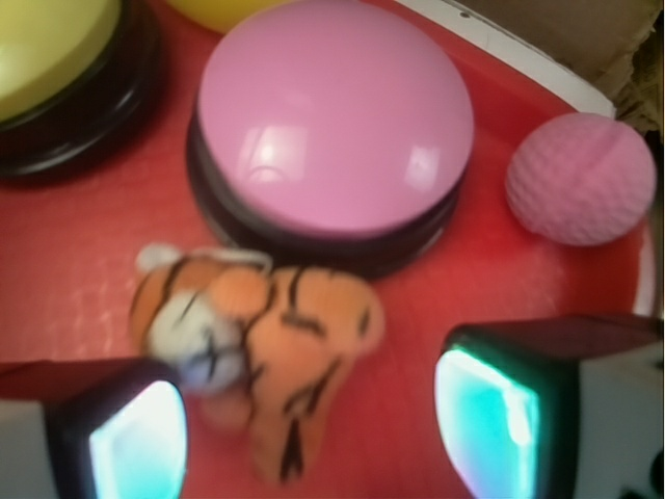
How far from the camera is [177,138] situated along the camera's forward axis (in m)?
0.120

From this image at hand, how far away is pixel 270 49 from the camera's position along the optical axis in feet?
0.271

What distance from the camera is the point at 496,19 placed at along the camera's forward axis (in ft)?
0.501

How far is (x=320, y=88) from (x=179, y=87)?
72 millimetres

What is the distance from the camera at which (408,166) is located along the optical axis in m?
0.081

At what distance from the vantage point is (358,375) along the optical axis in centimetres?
10.4

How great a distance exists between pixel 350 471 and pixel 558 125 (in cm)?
11.8

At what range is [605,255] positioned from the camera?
0.358 feet

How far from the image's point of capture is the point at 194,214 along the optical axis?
113 mm

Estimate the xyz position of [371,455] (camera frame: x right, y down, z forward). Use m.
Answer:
(0.016, 0.059, 0.098)

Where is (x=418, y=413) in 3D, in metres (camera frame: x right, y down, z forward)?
(0.031, 0.048, 0.102)

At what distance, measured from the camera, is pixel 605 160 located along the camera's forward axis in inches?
3.35

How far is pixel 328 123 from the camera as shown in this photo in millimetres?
80

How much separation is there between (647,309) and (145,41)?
18.5cm

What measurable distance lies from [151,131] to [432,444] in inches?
5.49

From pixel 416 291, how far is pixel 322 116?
6.3cm

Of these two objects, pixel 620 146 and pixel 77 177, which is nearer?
pixel 620 146

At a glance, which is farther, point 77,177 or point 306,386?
point 77,177

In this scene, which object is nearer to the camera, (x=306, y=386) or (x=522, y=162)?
(x=306, y=386)

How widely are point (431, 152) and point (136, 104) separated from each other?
92mm

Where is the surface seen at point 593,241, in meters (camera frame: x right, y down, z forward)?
(0.083, -0.004, 0.097)
